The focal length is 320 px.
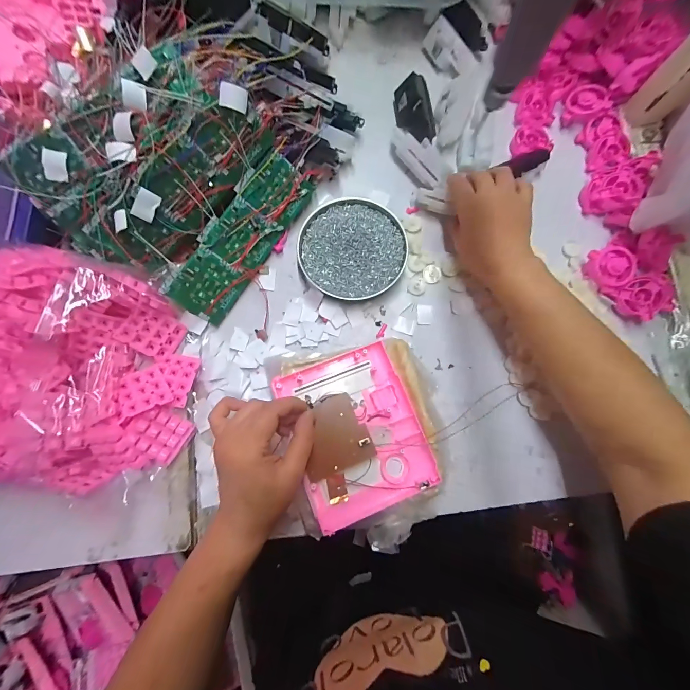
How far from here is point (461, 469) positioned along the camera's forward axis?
367 millimetres

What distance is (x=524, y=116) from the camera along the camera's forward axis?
1.469 ft

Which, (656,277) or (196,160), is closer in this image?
(196,160)

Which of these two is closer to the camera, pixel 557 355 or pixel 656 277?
pixel 557 355

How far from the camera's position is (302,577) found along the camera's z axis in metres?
0.39

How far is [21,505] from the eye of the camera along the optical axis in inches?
14.10

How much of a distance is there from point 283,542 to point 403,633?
0.674 feet

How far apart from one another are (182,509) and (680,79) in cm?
76.2

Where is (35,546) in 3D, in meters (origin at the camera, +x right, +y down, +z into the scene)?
(-0.339, 0.221, 0.346)

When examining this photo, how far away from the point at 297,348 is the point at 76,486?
26.0cm

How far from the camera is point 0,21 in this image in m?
0.34

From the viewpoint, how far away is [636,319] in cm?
39.2

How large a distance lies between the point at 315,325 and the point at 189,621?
0.998 ft

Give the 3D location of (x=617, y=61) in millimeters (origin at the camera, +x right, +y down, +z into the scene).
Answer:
(368, -382, 427)

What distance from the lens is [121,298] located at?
0.32m

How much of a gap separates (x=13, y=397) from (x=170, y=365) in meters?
0.14

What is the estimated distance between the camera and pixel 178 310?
0.39 m

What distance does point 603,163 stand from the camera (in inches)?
17.14

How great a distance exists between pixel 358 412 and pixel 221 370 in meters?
0.17

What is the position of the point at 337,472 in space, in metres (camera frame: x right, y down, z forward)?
(-0.008, 0.133, 0.329)

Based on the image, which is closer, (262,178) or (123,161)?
(123,161)
